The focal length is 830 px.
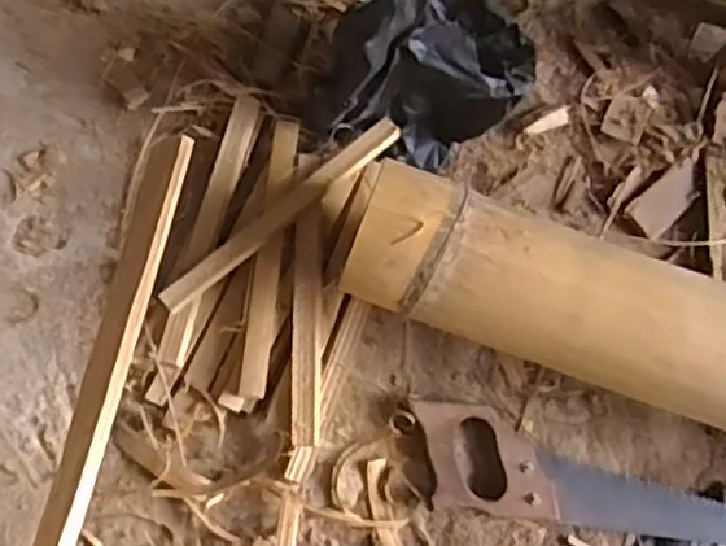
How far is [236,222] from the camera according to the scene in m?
0.78

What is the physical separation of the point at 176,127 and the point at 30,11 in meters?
0.21

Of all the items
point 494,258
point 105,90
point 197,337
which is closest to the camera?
point 494,258

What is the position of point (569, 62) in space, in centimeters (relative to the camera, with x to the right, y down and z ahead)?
(21.4, -22.0, 89.6)

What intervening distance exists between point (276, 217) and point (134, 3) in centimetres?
30.2

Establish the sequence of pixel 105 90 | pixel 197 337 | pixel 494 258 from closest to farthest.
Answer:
pixel 494 258
pixel 197 337
pixel 105 90

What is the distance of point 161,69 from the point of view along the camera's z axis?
0.82 meters

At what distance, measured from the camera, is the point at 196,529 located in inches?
27.66

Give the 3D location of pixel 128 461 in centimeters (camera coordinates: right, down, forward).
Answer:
(-20.5, 16.4, 70.1)

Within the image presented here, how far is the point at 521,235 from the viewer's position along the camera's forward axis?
671 mm

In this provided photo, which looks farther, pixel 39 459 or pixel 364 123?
pixel 364 123

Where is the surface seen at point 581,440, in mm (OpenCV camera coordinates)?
(196, 152, 772)

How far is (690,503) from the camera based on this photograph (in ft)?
2.55

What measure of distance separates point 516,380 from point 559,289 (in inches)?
5.79

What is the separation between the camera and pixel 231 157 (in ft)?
2.58

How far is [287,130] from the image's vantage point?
2.631 feet

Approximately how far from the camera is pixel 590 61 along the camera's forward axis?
89.3 cm

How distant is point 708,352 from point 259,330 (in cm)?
36.0

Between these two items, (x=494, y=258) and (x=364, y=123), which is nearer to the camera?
(x=494, y=258)

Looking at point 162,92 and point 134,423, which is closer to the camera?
point 134,423

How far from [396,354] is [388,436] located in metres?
0.08

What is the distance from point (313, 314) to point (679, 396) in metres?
0.30

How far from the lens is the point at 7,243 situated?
0.74m
